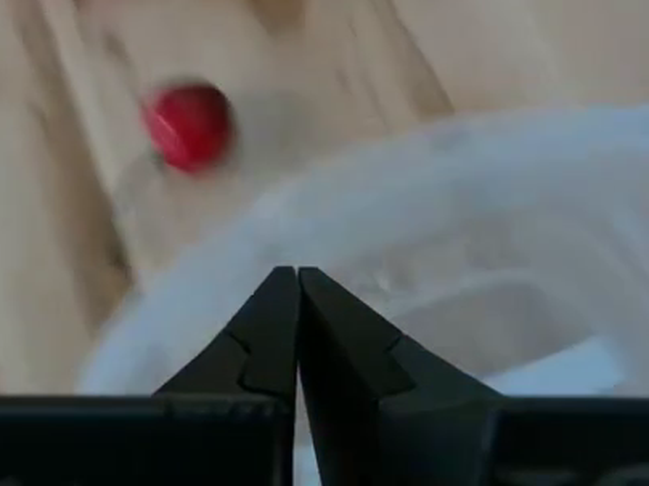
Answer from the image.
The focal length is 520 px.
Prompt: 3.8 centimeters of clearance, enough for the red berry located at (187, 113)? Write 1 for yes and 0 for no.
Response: 1

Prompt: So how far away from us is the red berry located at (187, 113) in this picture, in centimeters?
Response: 13.2

